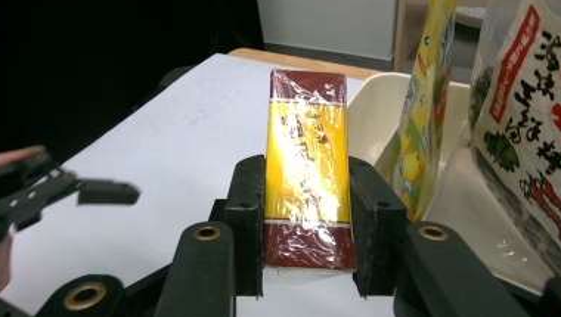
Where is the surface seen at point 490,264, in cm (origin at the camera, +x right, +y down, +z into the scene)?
(16.8, 8.5, 25.7)

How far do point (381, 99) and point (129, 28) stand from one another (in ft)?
4.56

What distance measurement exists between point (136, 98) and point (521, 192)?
1.62m

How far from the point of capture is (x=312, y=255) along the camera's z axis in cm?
8.4

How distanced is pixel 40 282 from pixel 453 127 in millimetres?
432

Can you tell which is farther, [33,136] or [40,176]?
[33,136]

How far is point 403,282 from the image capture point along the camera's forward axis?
0.07 metres

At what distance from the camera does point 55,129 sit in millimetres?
1288

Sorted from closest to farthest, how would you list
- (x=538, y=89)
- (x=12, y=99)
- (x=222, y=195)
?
1. (x=538, y=89)
2. (x=222, y=195)
3. (x=12, y=99)

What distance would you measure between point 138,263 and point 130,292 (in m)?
0.28

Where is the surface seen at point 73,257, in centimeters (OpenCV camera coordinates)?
(-21.8, 10.4, 32.7)

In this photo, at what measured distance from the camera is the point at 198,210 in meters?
0.35

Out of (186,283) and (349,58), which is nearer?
(186,283)

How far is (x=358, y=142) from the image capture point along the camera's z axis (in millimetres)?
322

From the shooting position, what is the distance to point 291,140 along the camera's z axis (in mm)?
100

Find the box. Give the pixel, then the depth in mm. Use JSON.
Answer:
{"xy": [307, 131], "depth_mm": 103}

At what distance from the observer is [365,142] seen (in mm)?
338

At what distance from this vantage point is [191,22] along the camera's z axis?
1.60m

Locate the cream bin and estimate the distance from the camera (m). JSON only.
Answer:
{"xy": [378, 120], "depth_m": 0.336}
